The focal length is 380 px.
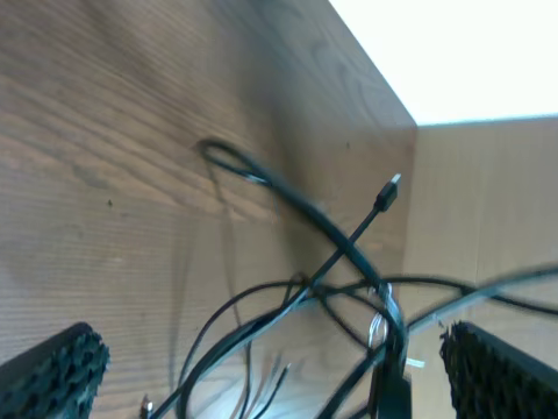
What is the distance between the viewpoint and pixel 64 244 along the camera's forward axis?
10.34 inches

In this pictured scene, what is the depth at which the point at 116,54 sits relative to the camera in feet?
0.944

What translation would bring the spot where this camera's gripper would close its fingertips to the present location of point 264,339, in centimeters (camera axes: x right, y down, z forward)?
(-1.6, 12.9, 37.8)

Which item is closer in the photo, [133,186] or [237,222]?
[133,186]

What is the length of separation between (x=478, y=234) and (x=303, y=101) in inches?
23.05

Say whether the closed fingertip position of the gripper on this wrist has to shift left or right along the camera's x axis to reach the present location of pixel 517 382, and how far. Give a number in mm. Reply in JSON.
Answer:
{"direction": "right", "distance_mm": 46}

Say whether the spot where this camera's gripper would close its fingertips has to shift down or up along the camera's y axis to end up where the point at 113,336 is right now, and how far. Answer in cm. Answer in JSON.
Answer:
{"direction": "down", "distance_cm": 6.8}

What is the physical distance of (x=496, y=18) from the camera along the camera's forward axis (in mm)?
582

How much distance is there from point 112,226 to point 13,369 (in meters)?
0.241

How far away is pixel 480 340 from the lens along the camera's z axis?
0.082 m

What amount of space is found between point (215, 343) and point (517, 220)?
74.5 centimetres

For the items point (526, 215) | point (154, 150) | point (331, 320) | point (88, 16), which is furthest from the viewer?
point (526, 215)

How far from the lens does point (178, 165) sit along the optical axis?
345 millimetres

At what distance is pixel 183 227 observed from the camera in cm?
35.3

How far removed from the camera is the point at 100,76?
0.912ft

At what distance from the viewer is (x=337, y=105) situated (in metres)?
0.606

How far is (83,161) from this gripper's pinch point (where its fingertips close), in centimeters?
23.5

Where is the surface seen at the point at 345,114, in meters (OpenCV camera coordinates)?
(0.111, -0.158, 0.632)

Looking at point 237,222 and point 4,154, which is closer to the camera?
point 4,154

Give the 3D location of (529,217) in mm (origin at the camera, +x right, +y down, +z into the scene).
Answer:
(545, 17, 823)

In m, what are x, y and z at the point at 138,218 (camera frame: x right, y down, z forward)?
(-0.117, 0.007, 0.312)

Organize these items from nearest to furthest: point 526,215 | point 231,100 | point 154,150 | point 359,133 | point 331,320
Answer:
point 154,150
point 231,100
point 331,320
point 359,133
point 526,215

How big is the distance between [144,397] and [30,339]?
0.121 meters

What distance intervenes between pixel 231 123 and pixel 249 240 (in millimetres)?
132

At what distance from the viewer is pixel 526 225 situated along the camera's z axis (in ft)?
2.703

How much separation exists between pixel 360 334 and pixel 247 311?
384mm

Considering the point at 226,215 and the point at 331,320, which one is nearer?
the point at 226,215
